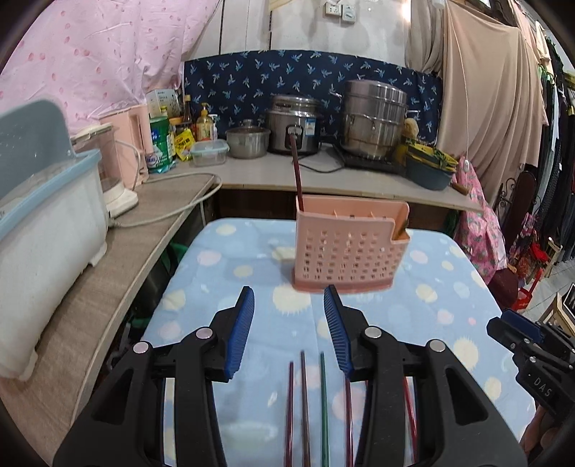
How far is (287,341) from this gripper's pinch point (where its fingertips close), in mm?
192

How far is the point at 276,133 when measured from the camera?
86.3 cm

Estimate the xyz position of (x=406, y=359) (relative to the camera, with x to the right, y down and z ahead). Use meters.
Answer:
(0.044, 0.047, 0.064)

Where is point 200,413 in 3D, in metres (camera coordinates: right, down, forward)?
(-0.024, 0.049, 0.041)

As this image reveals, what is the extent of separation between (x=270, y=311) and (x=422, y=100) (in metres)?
1.259

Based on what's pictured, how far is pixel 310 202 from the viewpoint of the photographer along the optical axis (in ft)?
1.114

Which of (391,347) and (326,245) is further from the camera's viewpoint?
(326,245)

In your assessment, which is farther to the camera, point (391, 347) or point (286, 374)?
point (286, 374)

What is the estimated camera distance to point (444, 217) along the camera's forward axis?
0.825m

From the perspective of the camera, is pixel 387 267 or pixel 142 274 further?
pixel 387 267

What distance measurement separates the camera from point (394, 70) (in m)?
0.852

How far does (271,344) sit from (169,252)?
0.483 metres

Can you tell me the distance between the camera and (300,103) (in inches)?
31.09

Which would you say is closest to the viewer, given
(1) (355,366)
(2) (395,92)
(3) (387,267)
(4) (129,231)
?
(1) (355,366)

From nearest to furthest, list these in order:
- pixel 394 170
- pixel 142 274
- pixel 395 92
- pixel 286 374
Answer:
pixel 286 374
pixel 142 274
pixel 395 92
pixel 394 170

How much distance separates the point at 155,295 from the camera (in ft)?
1.682

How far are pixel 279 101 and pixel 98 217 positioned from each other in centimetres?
79.1

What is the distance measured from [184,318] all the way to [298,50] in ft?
3.934

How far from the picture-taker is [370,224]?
0.940 ft

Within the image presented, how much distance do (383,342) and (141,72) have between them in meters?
1.097

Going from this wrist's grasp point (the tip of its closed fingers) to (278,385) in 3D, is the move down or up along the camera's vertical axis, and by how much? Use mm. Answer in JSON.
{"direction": "down", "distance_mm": 155}

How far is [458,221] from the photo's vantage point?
820 mm

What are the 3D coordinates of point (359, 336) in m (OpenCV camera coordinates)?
(0.028, 0.040, 0.076)

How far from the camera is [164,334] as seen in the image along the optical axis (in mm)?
268

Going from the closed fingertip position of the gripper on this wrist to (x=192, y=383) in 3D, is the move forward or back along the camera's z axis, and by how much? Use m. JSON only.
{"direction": "back", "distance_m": 0.079}

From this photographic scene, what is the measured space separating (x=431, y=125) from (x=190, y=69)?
4.436 ft

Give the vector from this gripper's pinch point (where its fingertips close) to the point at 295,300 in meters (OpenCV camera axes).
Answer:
(0.012, 0.074, 0.216)
